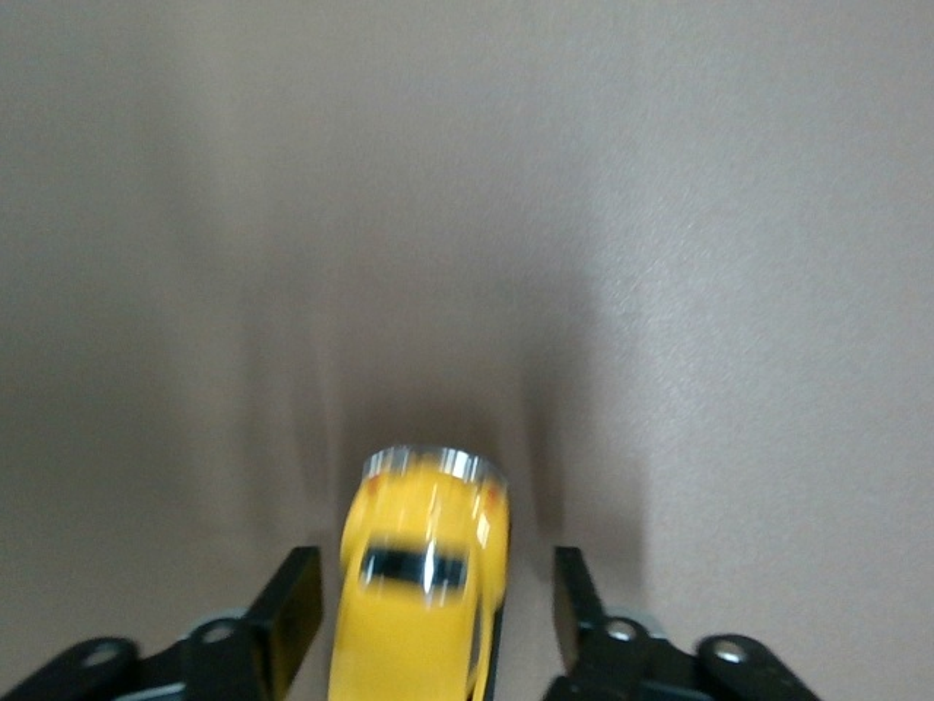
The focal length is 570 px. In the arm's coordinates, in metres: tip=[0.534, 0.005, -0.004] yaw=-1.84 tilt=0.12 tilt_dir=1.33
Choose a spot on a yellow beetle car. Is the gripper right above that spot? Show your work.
Yellow beetle car: at (425, 576)
Spot straight below the gripper: (436, 570)
Offset right in the image: about 0.005 m
Offset up in the image: about 0.016 m
Image right, in the arm's axes = (cos(yaw), sin(yaw)) = (cos(-1.84), sin(-1.84)) = (-0.266, -0.964)
Image up, in the arm's axes = (-sin(yaw), cos(yaw)) = (0.964, -0.266)
Move = offset right * image right + offset up * image up = 0.005 * (-0.266, -0.964) + 0.016 * (0.964, -0.266) = (0.014, -0.009) m
New position = tip + move = (0.534, 0.005) + (0.014, -0.009) = (0.548, -0.004) m
Distance to move = sqrt(0.014^2 + (-0.009)^2) = 0.017 m
Lined up (within 0.02 m)? 0.017 < 0.02, so yes
